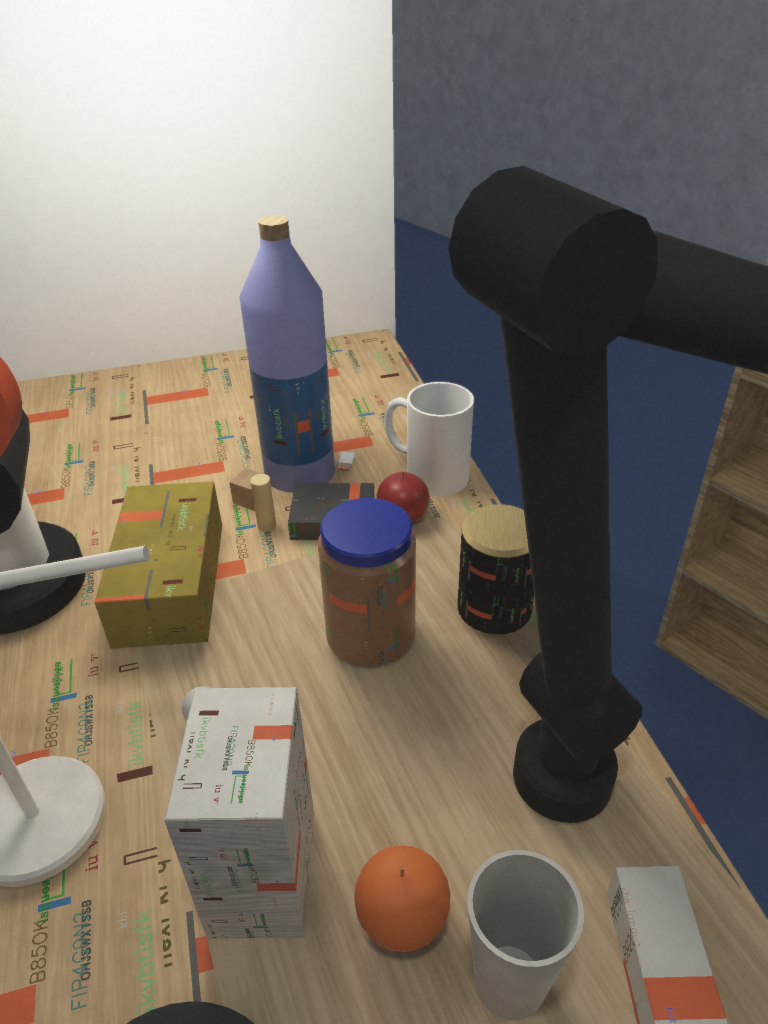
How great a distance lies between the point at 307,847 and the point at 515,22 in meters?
3.669

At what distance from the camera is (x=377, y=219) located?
1.181 metres

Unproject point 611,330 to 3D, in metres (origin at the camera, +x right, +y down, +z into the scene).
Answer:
(0.096, -0.077, 0.334)

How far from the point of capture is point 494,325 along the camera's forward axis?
3.391 meters

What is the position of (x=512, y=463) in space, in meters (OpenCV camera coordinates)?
(0.422, -0.159, 2.604)

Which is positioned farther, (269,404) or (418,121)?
(418,121)

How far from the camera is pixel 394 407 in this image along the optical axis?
944mm

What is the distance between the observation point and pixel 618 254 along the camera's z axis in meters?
0.312

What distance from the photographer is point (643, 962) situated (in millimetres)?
502

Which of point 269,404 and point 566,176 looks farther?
point 566,176

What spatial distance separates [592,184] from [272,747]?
3428 millimetres

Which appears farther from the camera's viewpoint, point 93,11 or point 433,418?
point 93,11

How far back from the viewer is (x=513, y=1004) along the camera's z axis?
0.489 m

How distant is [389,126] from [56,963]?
3.419 ft

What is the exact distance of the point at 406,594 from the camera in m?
0.702

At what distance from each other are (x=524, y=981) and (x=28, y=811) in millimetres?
388

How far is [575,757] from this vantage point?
1.829 ft
